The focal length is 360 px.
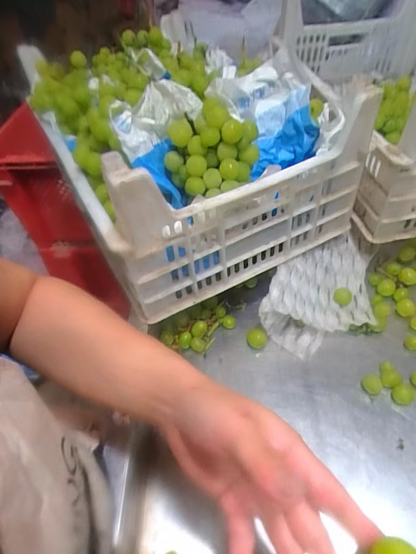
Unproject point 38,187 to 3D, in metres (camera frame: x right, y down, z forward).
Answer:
(-0.487, -0.258, 1.029)

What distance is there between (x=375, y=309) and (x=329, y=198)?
0.639 ft

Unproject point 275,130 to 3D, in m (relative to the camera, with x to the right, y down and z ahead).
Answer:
(0.107, -0.234, 0.571)

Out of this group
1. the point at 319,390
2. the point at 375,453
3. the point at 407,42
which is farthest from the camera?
the point at 407,42

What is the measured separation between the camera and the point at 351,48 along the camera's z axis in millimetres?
946

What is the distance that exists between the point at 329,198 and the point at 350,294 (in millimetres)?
157

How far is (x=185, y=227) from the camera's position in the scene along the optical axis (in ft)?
1.44

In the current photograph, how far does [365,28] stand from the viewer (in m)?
0.93

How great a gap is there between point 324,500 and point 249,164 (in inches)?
15.81

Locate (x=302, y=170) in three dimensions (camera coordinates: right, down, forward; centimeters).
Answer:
(12.4, -13.9, 46.7)

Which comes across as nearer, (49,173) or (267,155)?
(267,155)

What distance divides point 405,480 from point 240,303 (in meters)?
0.33

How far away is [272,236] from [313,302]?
12.3 centimetres

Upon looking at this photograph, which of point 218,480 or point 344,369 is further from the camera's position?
point 344,369

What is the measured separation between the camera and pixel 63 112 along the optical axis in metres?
0.62

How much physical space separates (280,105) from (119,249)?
0.36 m

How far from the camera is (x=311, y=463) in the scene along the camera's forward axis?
209 millimetres

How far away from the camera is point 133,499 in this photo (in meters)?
0.43

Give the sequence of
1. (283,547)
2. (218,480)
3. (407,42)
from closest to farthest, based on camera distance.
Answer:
(283,547)
(218,480)
(407,42)

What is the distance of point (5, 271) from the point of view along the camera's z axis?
302 millimetres

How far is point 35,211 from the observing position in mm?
1099

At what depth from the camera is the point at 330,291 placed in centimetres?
58.5
